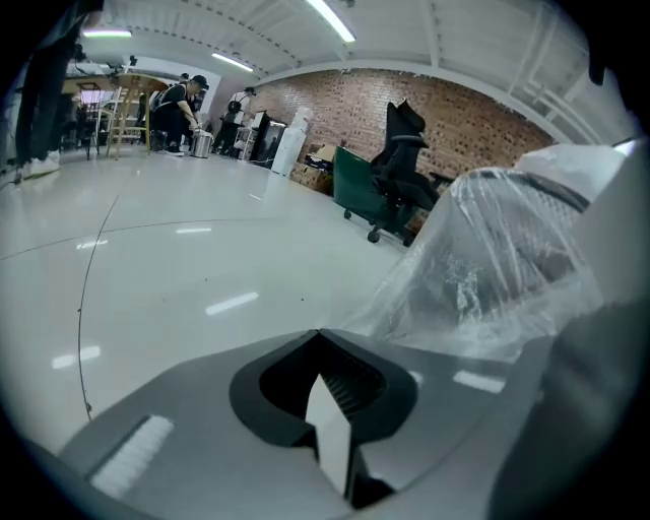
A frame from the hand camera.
Q: How far off is the spot at pixel (238,265) from whoever took this picture? Report lengths in centimeters.
A: 29.4
Q: Between the spot at pixel (405,196) and the spot at pixel (387,192), what's closest to the camera?
A: spot at pixel (405,196)
Q: Need the closer of the spot at pixel (241,219) and the spot at pixel (185,320) to the camera.
A: spot at pixel (185,320)
Q: Let me know the depth of the spot at pixel (249,196). Report lengths in centimeters.
A: 72.5
Q: distance camera the spot at pixel (319,262)
Report lengths in centimeters.
A: 43.3
Q: Using depth, how far is the spot at pixel (405,196) from the spot at pixel (185,320)? Report lengths in centimeters.
A: 112.5
